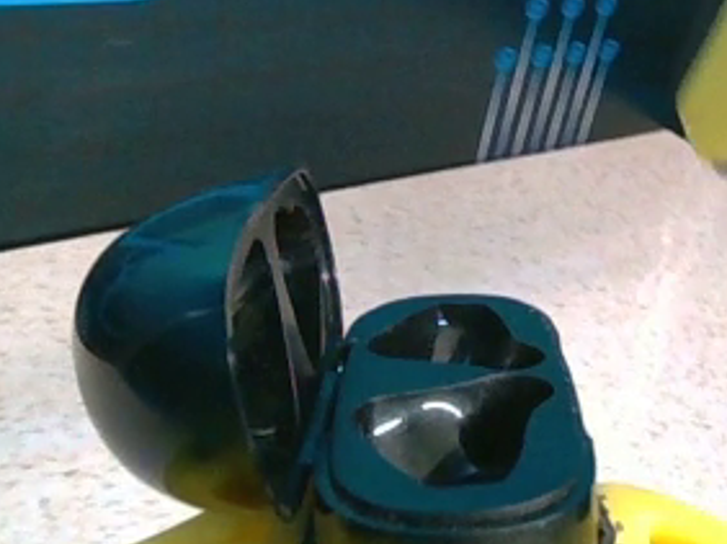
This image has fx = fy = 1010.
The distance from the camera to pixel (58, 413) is 19 inches.
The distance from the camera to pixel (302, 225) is 4 inches.
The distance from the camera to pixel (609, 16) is 30 inches.
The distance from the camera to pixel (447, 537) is 3 inches.
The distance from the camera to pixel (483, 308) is 4 inches.
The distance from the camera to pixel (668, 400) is 22 inches.
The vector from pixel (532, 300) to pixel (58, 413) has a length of 11 inches.
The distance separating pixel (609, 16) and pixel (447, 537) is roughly 29 inches.
